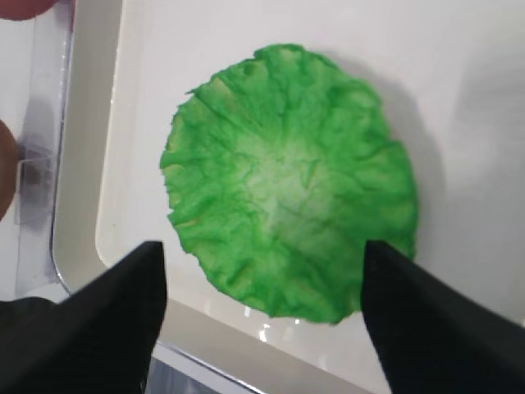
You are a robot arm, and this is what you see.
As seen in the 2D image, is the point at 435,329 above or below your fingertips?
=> Below.
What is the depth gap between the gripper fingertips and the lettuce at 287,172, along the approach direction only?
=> 58 mm.
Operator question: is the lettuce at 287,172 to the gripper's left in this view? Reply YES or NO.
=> NO.
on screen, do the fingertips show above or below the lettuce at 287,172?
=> Below.
